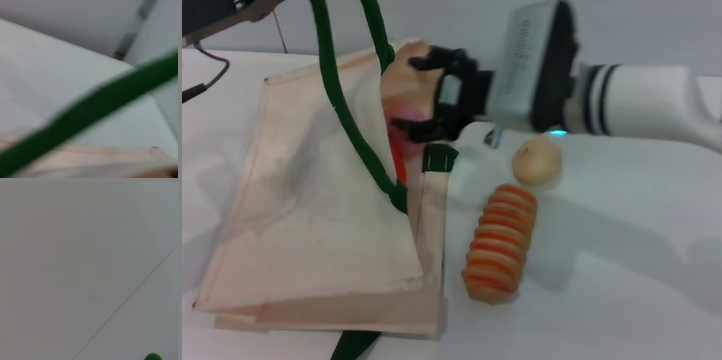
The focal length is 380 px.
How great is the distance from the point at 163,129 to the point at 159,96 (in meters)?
0.08

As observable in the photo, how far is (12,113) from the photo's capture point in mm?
437

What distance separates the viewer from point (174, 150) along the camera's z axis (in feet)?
1.71

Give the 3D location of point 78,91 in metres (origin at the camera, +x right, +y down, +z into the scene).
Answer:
(-0.016, 0.004, 0.545)

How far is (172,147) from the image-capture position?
1.736 ft

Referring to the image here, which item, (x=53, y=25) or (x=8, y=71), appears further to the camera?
(x=53, y=25)

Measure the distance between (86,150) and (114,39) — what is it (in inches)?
14.18

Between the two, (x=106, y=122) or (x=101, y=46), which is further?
(x=101, y=46)

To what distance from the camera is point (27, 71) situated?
1.750 feet

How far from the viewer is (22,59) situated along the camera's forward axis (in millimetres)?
554

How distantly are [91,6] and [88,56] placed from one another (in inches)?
3.82

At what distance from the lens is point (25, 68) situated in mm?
538

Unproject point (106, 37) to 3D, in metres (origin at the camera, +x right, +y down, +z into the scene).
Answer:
(0.035, -0.103, 0.740)

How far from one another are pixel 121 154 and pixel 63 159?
0.277ft

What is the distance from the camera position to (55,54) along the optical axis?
0.62m

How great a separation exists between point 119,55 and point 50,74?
0.804ft

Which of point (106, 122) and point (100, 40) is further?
point (100, 40)

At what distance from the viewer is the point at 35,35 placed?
0.65 metres

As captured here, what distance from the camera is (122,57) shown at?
76.9cm

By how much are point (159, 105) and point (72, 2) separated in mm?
244

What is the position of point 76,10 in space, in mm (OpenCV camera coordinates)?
(-23, -144, 695)
